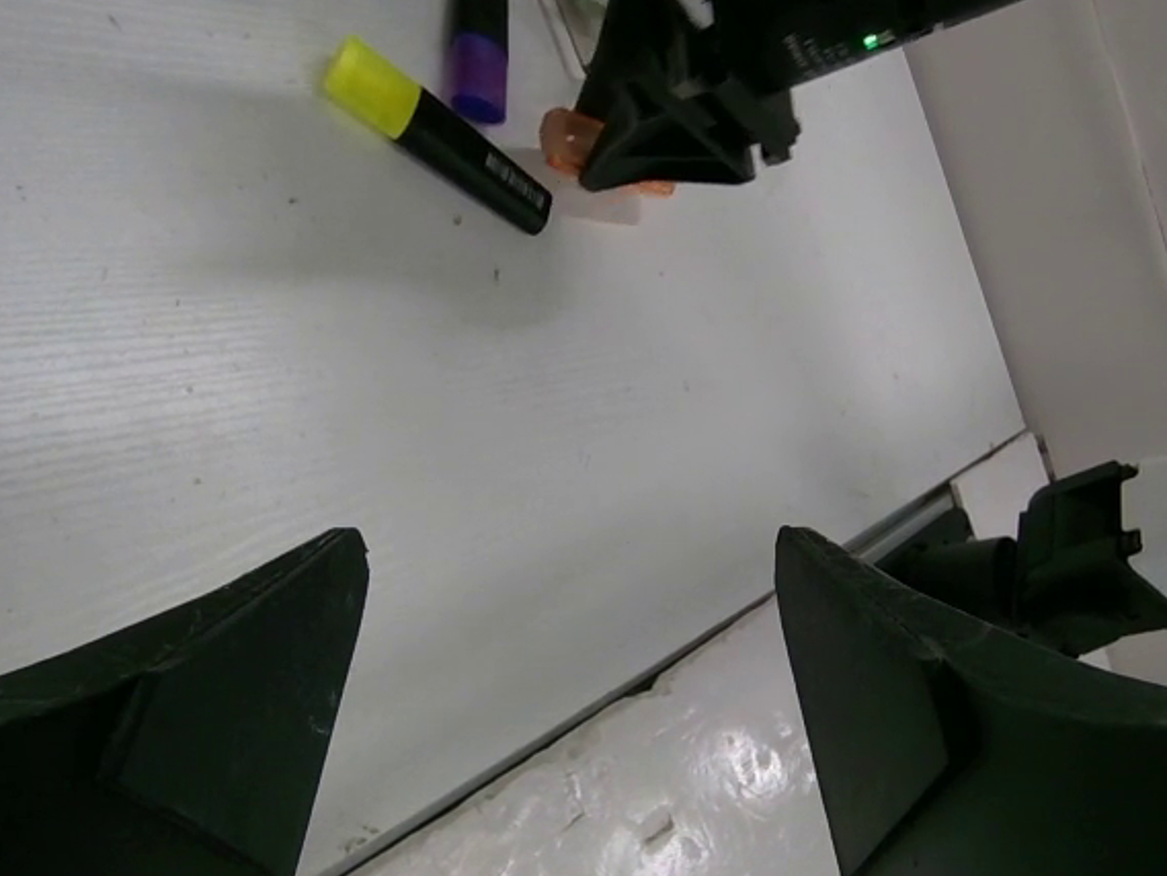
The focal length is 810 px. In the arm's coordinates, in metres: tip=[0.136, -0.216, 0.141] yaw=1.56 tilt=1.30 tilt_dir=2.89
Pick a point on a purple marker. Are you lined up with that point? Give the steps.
Purple marker: at (478, 40)
Where the gripper would land if it went straight down: (282, 617)
Error right in the picture ≈ 0.046 m
Error up in the picture ≈ 0.245 m
Picture right, in the arm's axes = (cos(yaw), sin(yaw)) = (cos(1.56), sin(1.56)) = (0.011, 1.000)
Picture up, in the arm's axes = (-sin(yaw), cos(yaw)) = (-1.000, 0.011)
Move = error right × picture right + error up × picture up = 0.046 × (0.011, 1.000) + 0.245 × (-1.000, 0.011) = (-0.244, 0.049) m
Target = tip + move = (0.136, -0.216) + (-0.244, 0.049) = (-0.108, -0.167) m
Length of the move = √((-0.244)² + 0.049²) = 0.249 m
Lined up (within 0.02 m)? 0.249 ≥ 0.02, so no
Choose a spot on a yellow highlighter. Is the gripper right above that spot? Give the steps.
Yellow highlighter: at (366, 85)
Where the gripper would land if it went straight down: (282, 617)
Error right in the picture ≈ 0.000 m
Error up in the picture ≈ 0.193 m
Picture right, in the arm's axes = (cos(yaw), sin(yaw)) = (cos(1.56), sin(1.56)) = (0.011, 1.000)
Picture up, in the arm's axes = (-sin(yaw), cos(yaw)) = (-1.000, 0.011)
Move = error right × picture right + error up × picture up = 0.000 × (0.011, 1.000) + 0.193 × (-1.000, 0.011) = (-0.193, 0.002) m
Target = tip + move = (0.136, -0.216) + (-0.193, 0.002) = (-0.057, -0.214) m
Length of the move = √((-0.193)² + 0.002²) = 0.193 m
Lined up (within 0.02 m)? 0.193 ≥ 0.02, so no
